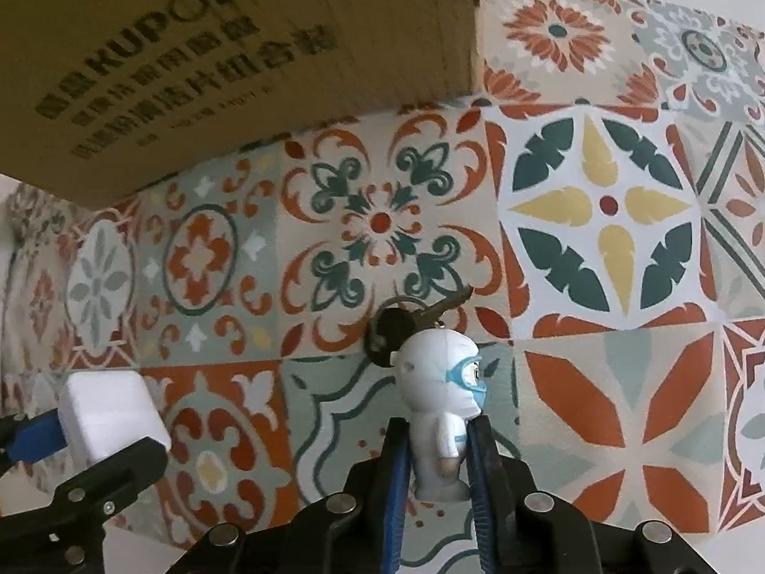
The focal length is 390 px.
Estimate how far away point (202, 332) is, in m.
0.156
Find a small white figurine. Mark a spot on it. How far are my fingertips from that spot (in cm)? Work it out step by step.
Where the fingertips would meet: at (440, 436), depth ≈ 12.9 cm
Small white figurine: at (436, 366), depth ≈ 10.5 cm
Ahead = object depth - fingertip depth = 10.5 - 12.9 = -2.4 cm
Right of the fingertips ≈ -0.1 cm
Down from the fingertips ≈ -2.6 cm
Straight-line distance = √(ahead² + right² + down²) = √((-2.4)² + (-0.1)² + (-2.6)²) = 3.5 cm
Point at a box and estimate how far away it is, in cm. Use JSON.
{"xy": [215, 56], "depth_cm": 9.0}
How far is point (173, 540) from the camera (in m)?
0.155
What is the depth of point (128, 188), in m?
0.156
